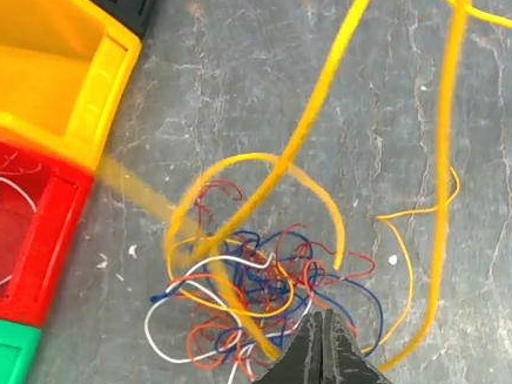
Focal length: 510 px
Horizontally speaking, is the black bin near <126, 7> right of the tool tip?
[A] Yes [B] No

B

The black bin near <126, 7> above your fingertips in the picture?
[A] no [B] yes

B

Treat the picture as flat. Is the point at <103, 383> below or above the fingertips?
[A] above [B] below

B

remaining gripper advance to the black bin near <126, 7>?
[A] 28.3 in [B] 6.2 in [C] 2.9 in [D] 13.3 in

D

